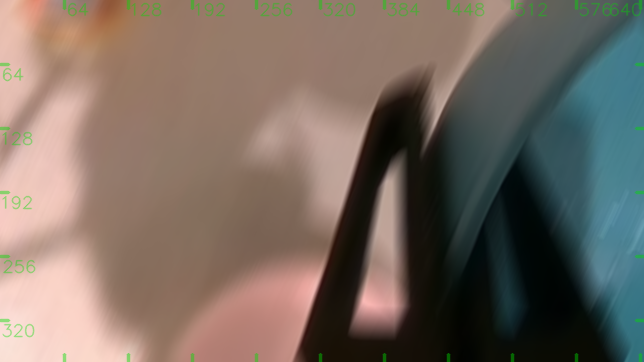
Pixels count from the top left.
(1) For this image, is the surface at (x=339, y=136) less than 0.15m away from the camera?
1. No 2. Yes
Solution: 1.
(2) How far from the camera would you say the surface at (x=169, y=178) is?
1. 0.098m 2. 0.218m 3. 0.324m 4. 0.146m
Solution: 3.
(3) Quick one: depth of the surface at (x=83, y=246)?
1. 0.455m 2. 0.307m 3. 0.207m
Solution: 2.
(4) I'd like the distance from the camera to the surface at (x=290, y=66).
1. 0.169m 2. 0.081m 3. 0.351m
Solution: 3.
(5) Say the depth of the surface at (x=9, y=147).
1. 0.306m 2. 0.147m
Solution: 1.
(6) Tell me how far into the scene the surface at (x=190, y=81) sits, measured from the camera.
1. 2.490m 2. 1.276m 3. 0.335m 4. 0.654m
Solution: 3.
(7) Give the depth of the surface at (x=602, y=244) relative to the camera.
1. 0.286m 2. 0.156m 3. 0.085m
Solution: 2.
